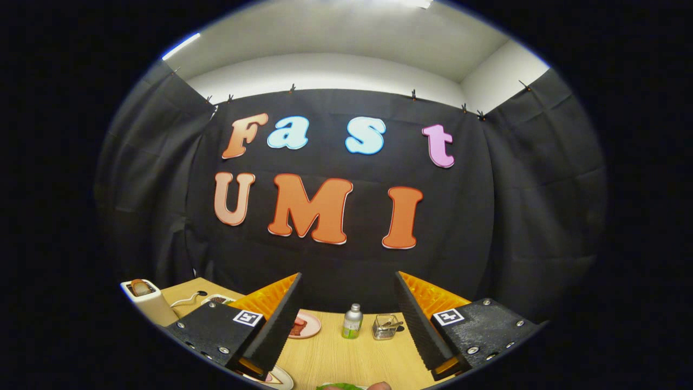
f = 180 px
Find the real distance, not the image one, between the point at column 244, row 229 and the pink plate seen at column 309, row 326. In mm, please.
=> 579 millimetres
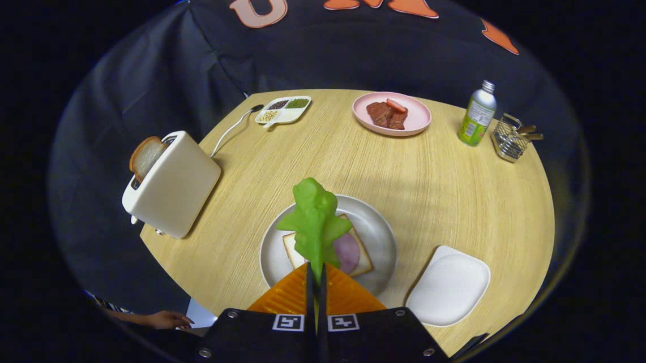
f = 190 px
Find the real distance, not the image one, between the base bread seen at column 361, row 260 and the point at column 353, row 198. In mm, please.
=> 106 millimetres
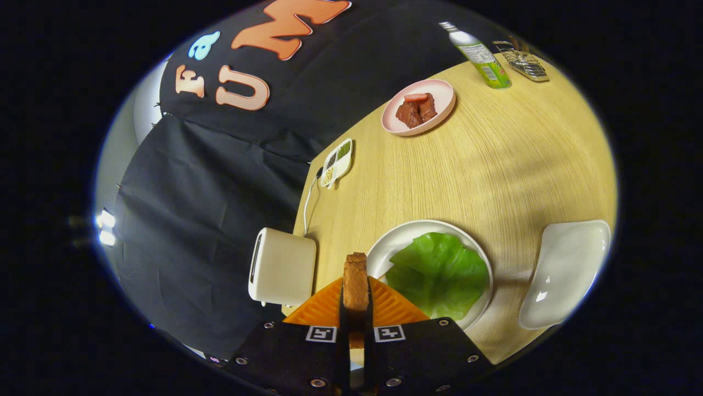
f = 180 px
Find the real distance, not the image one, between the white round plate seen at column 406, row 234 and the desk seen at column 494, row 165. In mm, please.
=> 170 millimetres
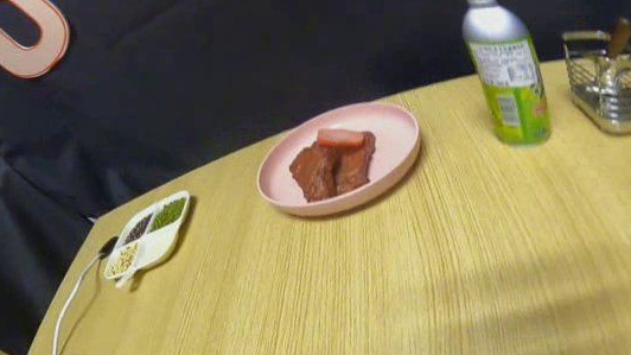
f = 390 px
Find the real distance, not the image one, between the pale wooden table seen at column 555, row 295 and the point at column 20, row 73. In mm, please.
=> 1007 millimetres
